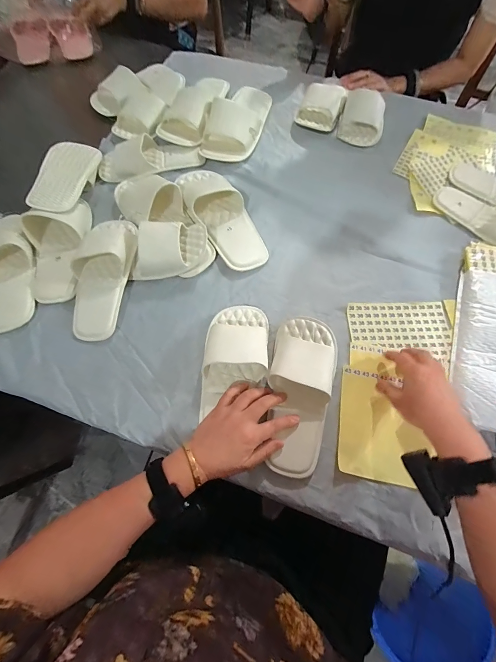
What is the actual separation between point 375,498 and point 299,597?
234mm

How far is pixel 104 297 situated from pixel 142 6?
95.4 centimetres

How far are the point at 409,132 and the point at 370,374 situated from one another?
60.8 cm

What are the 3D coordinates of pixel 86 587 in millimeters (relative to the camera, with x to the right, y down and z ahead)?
(-168, 267, 307)

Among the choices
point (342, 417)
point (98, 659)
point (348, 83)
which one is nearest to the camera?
point (98, 659)

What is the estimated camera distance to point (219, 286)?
53.3cm

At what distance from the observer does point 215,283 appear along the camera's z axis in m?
0.535

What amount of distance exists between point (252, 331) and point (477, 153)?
668mm

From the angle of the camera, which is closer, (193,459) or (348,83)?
(193,459)

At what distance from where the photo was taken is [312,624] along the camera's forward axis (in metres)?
0.393

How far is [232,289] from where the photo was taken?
53.3 centimetres

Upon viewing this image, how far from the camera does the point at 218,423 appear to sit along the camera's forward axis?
0.403m

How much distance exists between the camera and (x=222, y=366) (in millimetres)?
457

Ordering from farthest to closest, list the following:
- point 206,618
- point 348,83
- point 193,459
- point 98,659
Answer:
point 348,83 > point 193,459 > point 206,618 > point 98,659

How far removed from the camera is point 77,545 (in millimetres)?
314

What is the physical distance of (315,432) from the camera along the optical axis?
428 millimetres

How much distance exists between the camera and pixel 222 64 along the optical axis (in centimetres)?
86.8

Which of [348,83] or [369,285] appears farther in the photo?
[348,83]

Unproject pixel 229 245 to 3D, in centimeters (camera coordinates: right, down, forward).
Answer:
(-3.5, -16.1, 56.1)

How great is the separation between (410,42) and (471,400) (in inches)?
36.17

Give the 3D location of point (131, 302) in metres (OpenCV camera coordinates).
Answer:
(-0.205, -0.050, 0.521)

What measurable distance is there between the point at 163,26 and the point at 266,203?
89.9 cm
